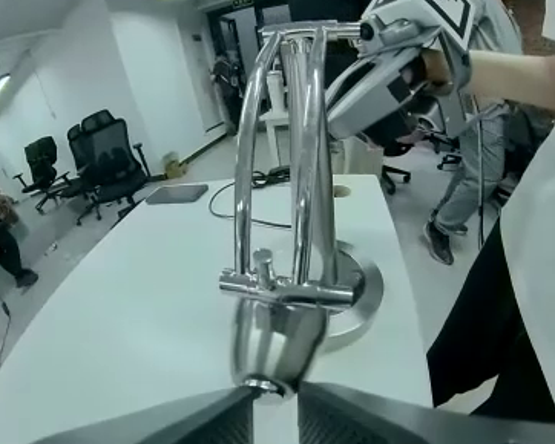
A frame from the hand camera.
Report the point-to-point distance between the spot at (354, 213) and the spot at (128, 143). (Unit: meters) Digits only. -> 2.65
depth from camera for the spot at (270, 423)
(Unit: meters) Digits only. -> 0.15
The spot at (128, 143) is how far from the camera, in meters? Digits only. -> 2.23
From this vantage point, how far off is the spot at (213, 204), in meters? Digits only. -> 0.49
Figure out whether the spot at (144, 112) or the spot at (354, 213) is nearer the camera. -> spot at (354, 213)
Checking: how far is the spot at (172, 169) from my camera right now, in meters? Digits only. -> 3.43
